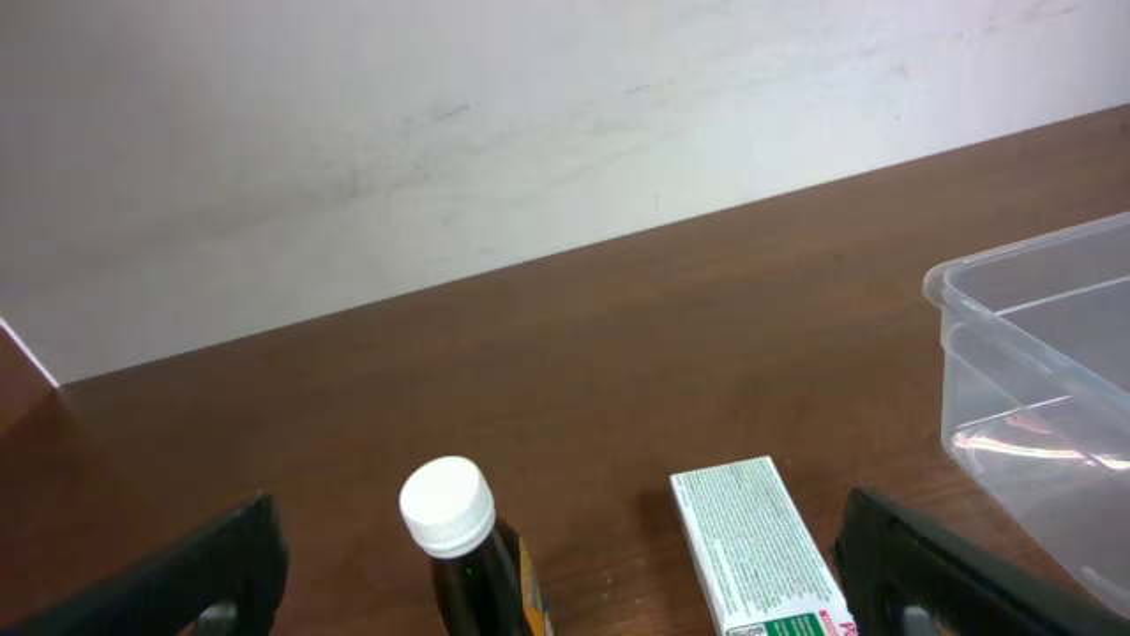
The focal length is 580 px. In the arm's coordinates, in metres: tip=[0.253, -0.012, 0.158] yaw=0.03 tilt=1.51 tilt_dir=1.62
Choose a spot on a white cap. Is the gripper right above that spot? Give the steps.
White cap: pixel (463, 548)
Where the gripper would land: below the picture
Error right in the picture ≈ -0.045 m
Error up in the picture ≈ 0.051 m
Picture right, in the arm's axes = (cos(yaw), sin(yaw)) = (cos(0.03), sin(0.03)) = (1.000, 0.030)
Picture up, in the arm's axes = (-sin(yaw), cos(yaw)) = (-0.030, 1.000)
Move = error right × picture right + error up × picture up = -0.045 × (1.000, 0.030) + 0.051 × (-0.030, 1.000) = (-0.047, 0.050) m
New position = tip + move = (0.253, -0.012) + (-0.047, 0.050) = (0.206, 0.038) m
Length of the move = √((-0.047)² + 0.050²) = 0.069 m
Lined up (within 0.02 m)? 0.069 ≥ 0.02, so no
